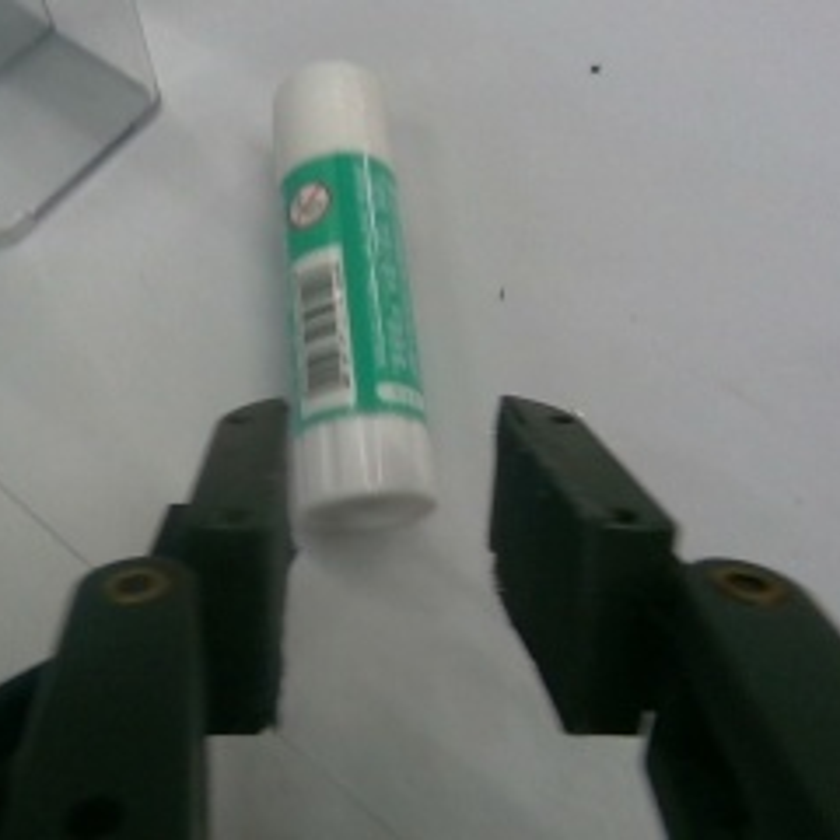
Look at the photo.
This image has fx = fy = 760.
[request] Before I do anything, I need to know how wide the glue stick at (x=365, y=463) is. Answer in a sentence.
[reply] Side to side, the width of the glue stick at (x=365, y=463) is about 22 millimeters.
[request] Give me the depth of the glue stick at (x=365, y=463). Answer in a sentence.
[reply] Measured from the camera, the glue stick at (x=365, y=463) is 136 millimeters away.
